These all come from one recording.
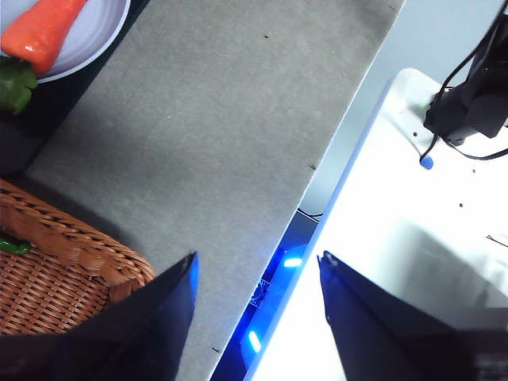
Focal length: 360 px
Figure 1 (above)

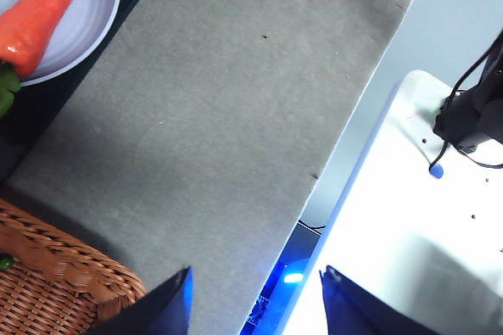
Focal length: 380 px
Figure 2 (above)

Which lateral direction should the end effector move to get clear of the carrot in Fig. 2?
right
